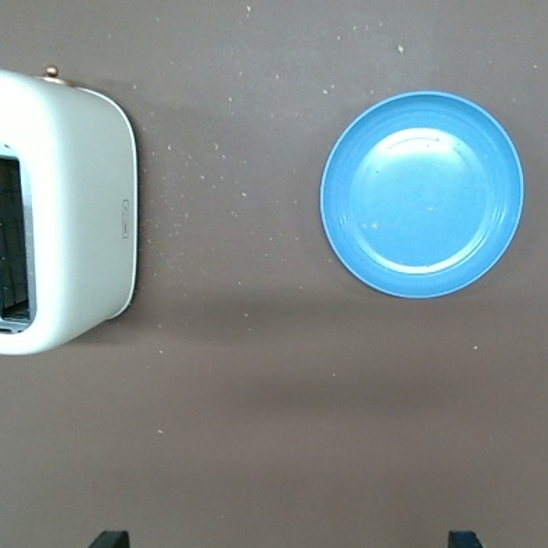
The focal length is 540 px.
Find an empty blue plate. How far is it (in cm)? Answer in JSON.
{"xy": [422, 194], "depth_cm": 54.4}
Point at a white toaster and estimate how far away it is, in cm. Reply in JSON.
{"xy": [63, 210], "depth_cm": 41.6}
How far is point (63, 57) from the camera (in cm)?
52.4
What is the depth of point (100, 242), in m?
0.477
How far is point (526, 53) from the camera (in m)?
0.510
